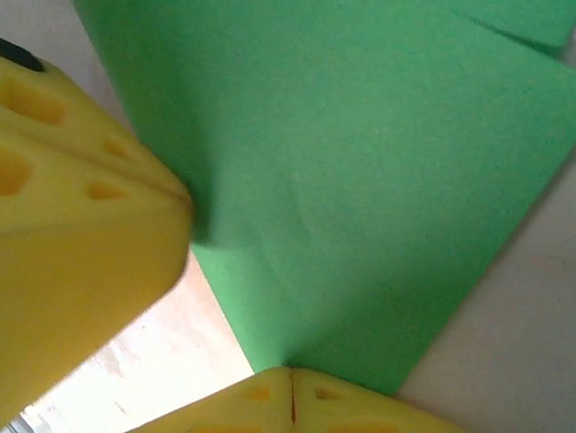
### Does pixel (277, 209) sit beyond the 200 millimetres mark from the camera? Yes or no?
no

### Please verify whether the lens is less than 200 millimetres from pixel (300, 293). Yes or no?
yes

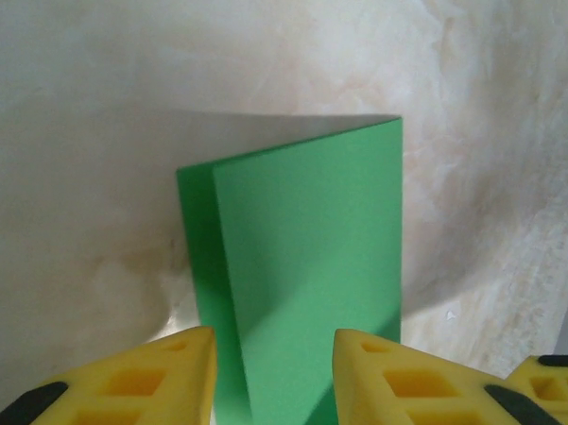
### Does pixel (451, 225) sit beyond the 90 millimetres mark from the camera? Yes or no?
yes

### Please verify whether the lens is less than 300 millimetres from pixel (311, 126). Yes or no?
yes

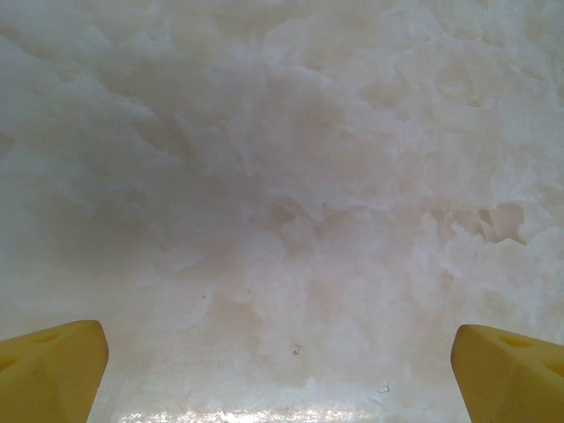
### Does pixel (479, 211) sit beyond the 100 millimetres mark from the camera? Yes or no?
yes

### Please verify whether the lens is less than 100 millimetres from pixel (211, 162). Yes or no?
no

